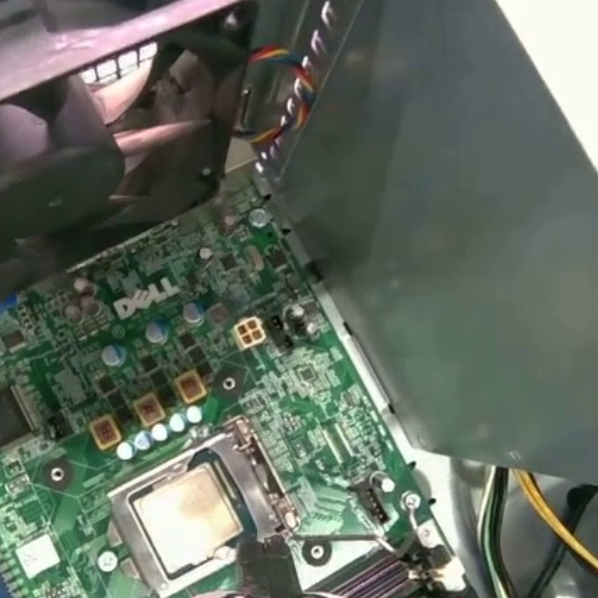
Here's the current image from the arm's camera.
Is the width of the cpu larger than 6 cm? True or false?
False
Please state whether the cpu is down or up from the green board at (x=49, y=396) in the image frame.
Down
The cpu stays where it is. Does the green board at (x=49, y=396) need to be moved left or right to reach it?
Right
